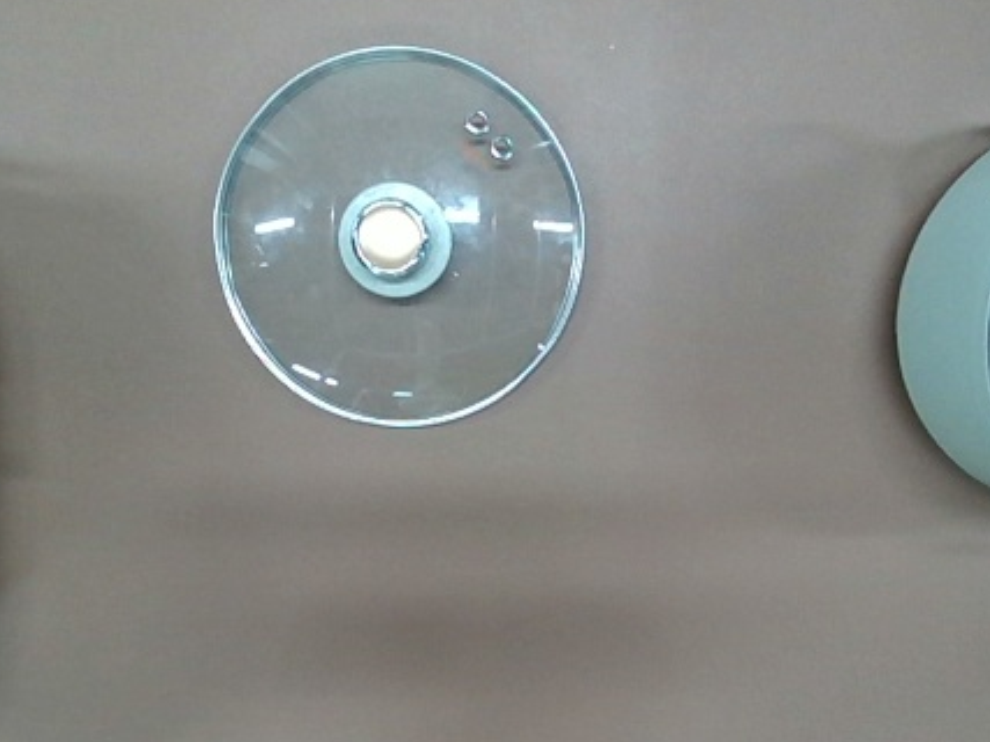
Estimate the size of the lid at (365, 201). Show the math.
Physical span ~ 23.7 cm
Edges: (267, 103), (531, 367)
Span in pixels = sqrt((531 - 267)**2 + (367 - 103)**2) = 373 px
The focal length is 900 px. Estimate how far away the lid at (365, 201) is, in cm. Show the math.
Distance = focal length * physical span / span in pixels = 900 * 23.7 / 373 = 57.2 cm
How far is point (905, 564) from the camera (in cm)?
62.0
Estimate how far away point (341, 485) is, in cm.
61.4
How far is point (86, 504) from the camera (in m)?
0.618
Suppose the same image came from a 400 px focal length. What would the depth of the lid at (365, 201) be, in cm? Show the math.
Distance = focal length * physical span / span in pixels = 400 * 23.7 / 373 = 25.4 cm
